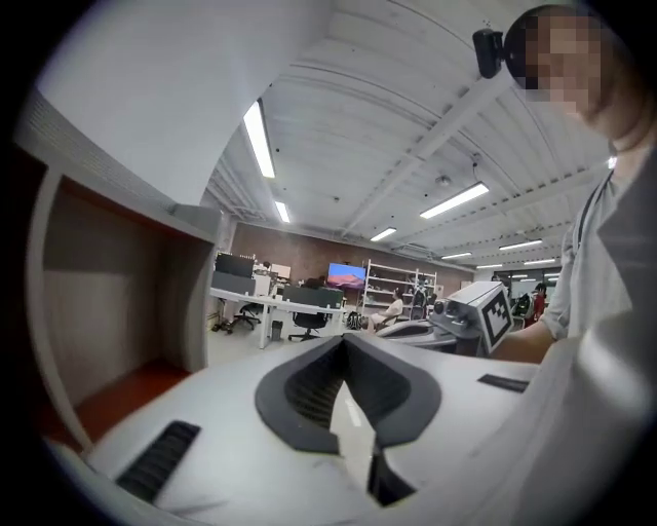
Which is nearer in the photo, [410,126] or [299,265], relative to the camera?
[410,126]

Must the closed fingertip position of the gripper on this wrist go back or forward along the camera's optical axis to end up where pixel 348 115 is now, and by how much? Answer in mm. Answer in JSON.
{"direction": "forward", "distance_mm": 1130}

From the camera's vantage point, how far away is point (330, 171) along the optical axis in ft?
7.18

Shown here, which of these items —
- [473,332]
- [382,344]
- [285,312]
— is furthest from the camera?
[285,312]

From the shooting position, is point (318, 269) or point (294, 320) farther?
point (318, 269)

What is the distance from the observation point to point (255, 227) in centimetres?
399.5

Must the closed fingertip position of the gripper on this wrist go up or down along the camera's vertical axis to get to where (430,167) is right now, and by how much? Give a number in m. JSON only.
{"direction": "up", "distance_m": 1.255}

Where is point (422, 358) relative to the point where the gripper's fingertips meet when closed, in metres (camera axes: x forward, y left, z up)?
(-0.048, -0.033, 0.004)

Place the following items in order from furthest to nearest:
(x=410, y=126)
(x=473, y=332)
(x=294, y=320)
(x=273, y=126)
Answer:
(x=294, y=320)
(x=273, y=126)
(x=410, y=126)
(x=473, y=332)

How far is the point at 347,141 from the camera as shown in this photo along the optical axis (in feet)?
5.20

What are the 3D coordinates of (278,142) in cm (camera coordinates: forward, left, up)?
(167.8, 78.3, 151.4)

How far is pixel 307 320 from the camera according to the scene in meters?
2.17

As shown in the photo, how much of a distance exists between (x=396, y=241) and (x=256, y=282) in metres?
3.80

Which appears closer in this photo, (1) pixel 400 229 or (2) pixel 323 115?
(2) pixel 323 115

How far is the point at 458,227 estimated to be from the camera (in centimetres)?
293.6

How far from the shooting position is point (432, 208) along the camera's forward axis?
2025 mm

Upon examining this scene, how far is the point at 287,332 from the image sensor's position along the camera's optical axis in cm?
255.3

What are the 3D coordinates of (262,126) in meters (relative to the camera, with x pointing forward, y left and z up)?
(1.024, 0.662, 1.138)

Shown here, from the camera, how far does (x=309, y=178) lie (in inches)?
95.19

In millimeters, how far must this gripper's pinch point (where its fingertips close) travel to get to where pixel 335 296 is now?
2163

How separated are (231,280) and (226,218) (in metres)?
2.62

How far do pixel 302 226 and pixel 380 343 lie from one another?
4.38 m

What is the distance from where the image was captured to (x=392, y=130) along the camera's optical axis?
132.6 cm

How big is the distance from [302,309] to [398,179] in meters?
2.20

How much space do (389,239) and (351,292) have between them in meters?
1.89

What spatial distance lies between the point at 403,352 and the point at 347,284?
431.3 cm

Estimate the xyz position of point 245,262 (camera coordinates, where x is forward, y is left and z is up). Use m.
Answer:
(2.000, 1.312, -0.072)
